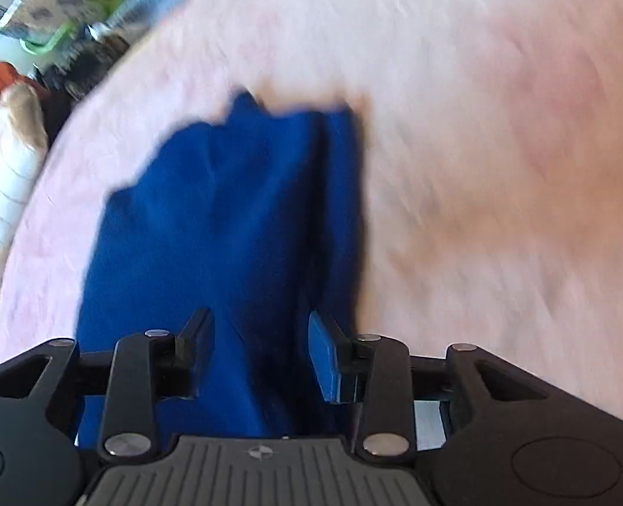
Of the point at (374, 101) and the point at (482, 335), which sits deeper in the scene? Answer: The point at (374, 101)
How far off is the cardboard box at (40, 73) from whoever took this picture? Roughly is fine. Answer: Not in the image
